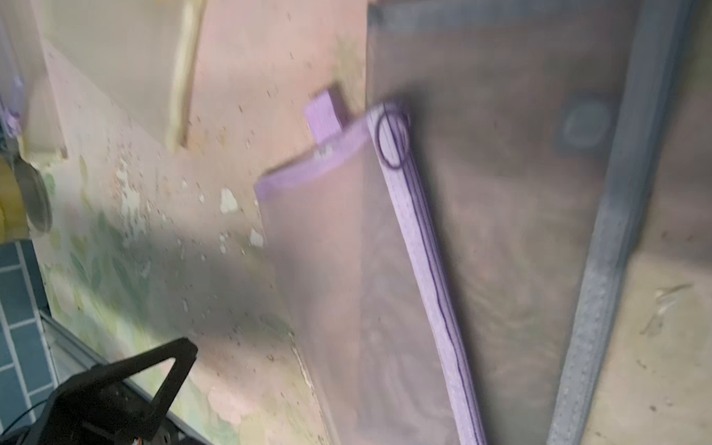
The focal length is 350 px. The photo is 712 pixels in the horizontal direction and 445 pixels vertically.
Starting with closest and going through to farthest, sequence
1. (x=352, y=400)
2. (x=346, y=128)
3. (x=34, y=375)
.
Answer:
(x=346, y=128), (x=352, y=400), (x=34, y=375)

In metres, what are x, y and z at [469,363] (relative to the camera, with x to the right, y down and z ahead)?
(0.060, 0.069, 0.176)

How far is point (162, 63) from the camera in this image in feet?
0.924

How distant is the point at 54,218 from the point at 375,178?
0.502 meters

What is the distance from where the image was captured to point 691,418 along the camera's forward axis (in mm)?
128

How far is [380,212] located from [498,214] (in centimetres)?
6.1

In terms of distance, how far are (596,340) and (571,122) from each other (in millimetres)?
85

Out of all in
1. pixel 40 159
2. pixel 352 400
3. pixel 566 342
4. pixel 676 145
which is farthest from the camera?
pixel 40 159

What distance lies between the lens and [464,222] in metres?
0.169

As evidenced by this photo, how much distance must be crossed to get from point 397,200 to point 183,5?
204 millimetres

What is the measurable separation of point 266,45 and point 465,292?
0.178 m

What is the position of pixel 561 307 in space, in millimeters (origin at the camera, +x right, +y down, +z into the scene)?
(91, 35, 150)

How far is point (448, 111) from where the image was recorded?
16.6cm

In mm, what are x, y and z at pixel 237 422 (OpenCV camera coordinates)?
(-112, 178, 318)

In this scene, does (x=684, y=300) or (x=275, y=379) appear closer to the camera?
(x=684, y=300)

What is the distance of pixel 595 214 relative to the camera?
139 millimetres

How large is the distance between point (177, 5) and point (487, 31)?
0.215 m

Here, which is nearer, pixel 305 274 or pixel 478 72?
pixel 478 72

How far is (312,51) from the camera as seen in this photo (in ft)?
0.675

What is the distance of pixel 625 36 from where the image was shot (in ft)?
0.423

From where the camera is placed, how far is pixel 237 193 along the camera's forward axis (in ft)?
0.859

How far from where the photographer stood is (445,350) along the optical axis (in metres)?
0.172

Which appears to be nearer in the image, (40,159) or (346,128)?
(346,128)
